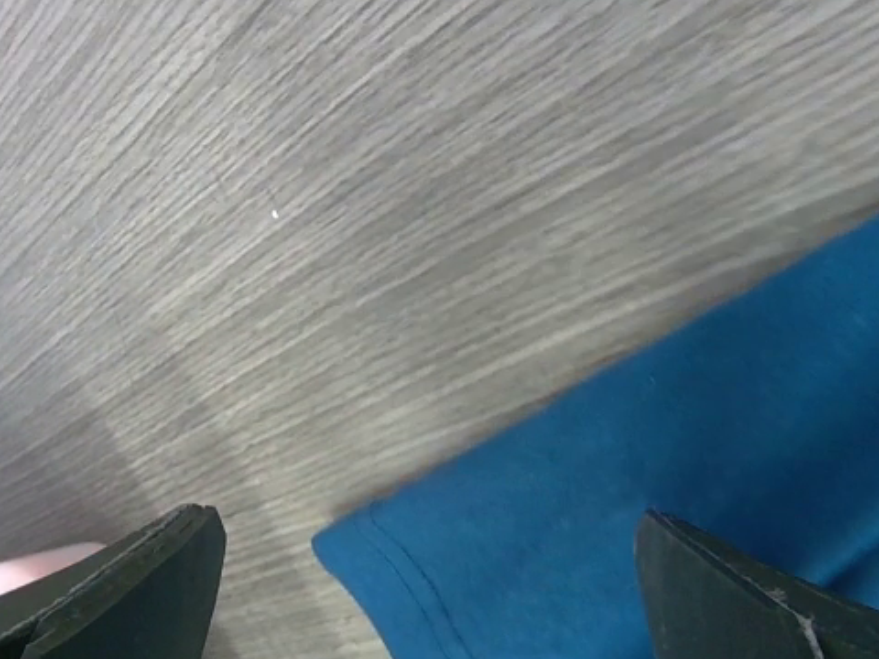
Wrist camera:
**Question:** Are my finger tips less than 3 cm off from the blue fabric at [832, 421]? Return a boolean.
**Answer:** false

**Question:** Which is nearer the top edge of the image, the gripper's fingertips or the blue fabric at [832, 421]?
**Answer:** the blue fabric at [832, 421]

